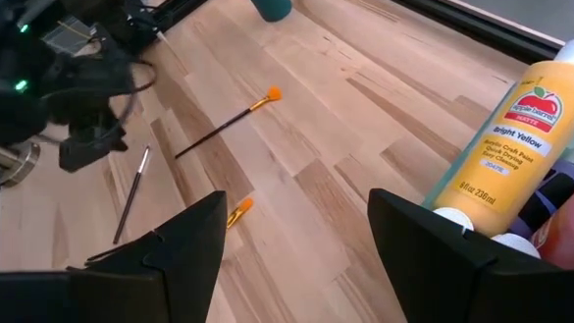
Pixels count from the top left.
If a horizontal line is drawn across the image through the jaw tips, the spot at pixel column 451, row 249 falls below it.
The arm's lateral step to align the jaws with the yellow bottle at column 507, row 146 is 16 cm right.
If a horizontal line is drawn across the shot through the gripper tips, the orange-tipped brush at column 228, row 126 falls above it.
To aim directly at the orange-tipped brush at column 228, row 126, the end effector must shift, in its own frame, down.
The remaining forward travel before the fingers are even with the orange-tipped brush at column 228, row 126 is 34 cm.
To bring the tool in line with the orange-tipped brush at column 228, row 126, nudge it left.
